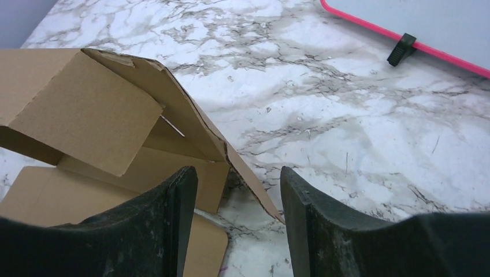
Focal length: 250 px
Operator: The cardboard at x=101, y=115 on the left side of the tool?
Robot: yes
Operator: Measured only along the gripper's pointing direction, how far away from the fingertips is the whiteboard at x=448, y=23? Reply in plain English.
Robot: The forward distance from the fingertips along the gripper's pointing direction to the whiteboard at x=448, y=23 is 6.3 in.
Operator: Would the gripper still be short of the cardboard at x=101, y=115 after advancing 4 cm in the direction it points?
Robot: no
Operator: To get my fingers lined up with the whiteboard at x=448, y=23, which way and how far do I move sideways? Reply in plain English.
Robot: For the fingers to line up with the whiteboard at x=448, y=23, the hand should shift 7.9 in to the right.
